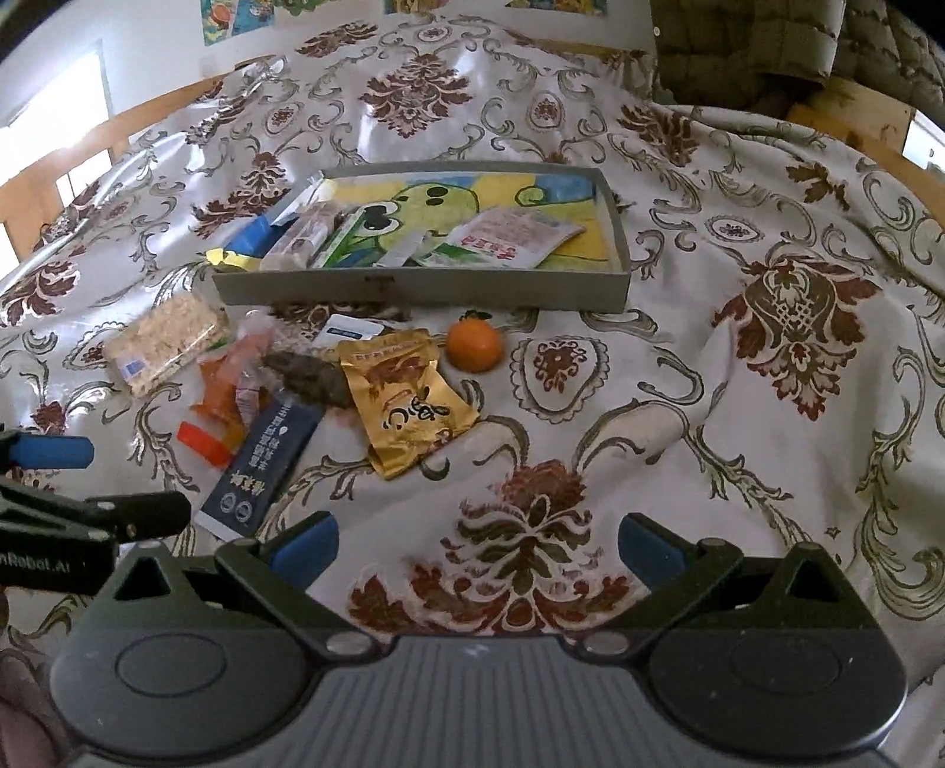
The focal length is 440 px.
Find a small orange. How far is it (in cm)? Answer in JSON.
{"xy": [474, 344], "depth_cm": 26.6}
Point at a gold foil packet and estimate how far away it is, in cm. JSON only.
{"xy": [408, 396], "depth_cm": 24.6}
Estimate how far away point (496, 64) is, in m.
0.517
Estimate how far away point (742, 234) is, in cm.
36.1
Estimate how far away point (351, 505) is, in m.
0.209
